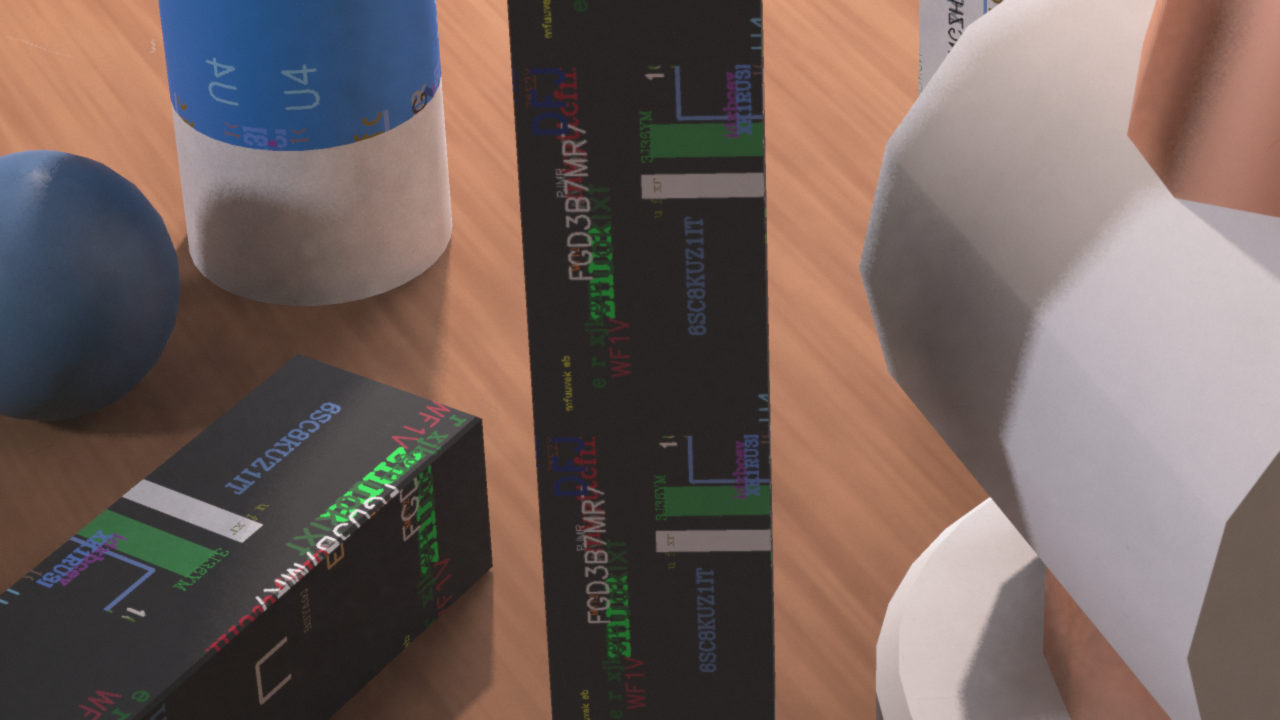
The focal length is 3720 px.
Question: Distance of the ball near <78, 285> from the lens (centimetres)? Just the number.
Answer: 75.5

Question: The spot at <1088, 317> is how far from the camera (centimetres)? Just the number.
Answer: 58.6

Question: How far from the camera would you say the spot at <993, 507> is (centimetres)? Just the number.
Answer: 69.5

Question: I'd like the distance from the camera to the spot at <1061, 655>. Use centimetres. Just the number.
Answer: 64.5

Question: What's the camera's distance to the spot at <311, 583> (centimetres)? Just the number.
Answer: 68.5

